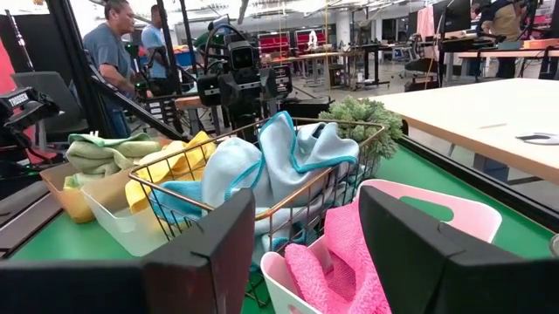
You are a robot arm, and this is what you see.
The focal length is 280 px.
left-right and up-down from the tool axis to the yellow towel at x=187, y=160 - 15.3cm to the left and 10.5cm down.
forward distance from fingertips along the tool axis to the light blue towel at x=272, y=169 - 20.5cm.
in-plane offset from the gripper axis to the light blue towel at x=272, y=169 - 1.7cm to the left and 7.2cm down.
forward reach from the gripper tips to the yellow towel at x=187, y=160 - 31.7cm.
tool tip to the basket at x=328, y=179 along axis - 18.4cm.
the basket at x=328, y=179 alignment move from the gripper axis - 4.4cm to the right and 7.5cm down.
